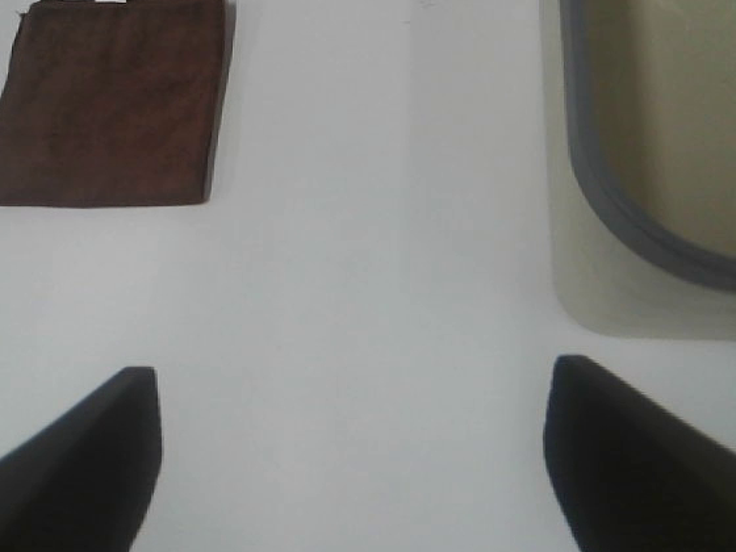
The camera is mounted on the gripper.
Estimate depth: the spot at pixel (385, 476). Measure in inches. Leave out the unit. 15.4
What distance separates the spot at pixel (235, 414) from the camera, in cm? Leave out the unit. 40.9
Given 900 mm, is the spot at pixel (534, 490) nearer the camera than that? yes
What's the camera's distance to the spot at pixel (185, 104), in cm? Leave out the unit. 46.2
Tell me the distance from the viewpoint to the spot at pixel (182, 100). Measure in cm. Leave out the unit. 46.3
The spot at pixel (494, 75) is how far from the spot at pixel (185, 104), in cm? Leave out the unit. 21.8
